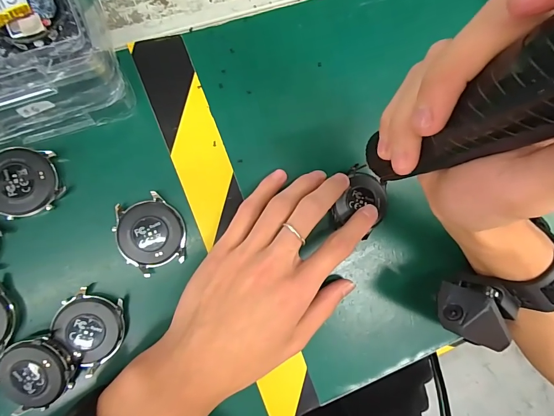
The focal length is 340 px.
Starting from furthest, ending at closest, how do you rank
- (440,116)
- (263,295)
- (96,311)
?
(96,311) > (263,295) > (440,116)

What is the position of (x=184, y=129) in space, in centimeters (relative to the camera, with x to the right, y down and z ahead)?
(-6.8, -5.8, 24.9)

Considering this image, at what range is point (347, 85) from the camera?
0.28 metres

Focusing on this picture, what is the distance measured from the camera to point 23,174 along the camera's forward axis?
22.2 centimetres

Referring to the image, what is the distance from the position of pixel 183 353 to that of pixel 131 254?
7.7cm

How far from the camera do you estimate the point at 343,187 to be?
0.806ft

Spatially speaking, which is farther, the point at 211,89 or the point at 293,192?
the point at 211,89

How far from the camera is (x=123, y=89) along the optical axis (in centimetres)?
23.0

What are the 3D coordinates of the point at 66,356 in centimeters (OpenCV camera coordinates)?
(-13.9, 9.8, 22.4)

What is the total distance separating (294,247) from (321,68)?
151 mm

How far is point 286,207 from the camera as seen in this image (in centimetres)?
22.3

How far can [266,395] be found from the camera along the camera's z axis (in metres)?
0.25

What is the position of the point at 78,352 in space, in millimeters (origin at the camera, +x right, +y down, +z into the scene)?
(-133, 97, 227)

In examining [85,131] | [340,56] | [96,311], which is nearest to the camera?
[96,311]

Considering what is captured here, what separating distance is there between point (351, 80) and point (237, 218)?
15.0 cm

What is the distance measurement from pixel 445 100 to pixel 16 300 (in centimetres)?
28.3

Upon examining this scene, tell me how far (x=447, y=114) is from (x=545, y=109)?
0.101ft

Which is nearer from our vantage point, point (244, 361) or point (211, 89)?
point (244, 361)

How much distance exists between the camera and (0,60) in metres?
0.19

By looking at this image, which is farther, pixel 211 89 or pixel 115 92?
pixel 211 89

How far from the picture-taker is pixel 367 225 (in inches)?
9.68

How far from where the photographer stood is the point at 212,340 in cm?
20.6

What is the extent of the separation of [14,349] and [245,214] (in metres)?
0.17
